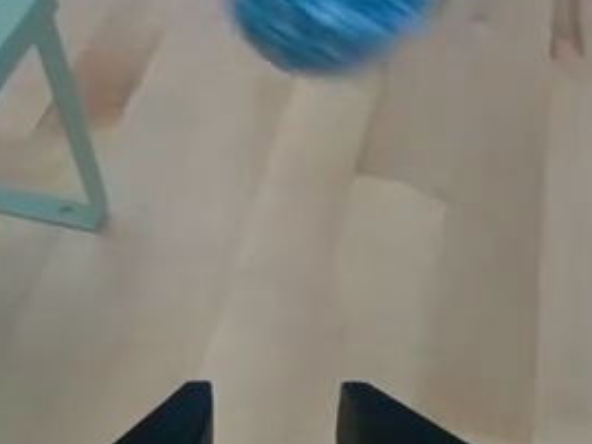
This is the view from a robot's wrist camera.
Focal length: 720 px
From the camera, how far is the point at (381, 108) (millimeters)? 426 millimeters.
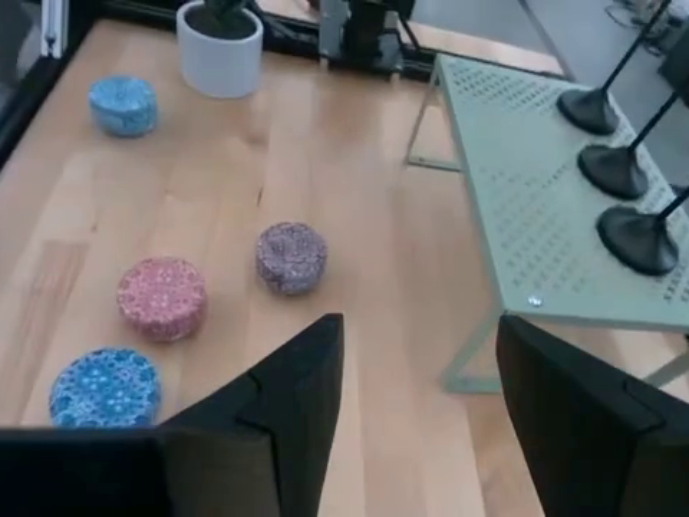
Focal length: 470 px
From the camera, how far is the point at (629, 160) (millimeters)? 403 millimeters.
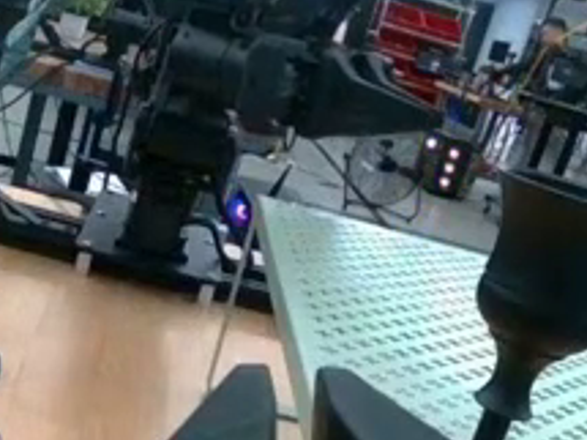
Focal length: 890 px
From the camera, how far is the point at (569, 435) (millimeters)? 322 millimeters.
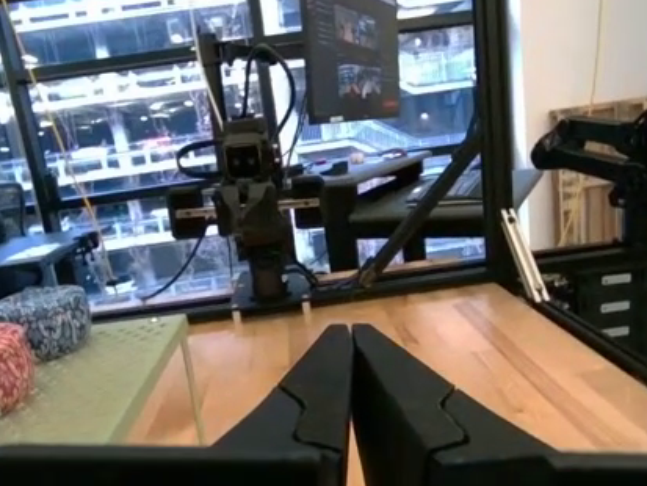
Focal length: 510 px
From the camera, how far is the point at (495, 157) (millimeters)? 773 millimeters.
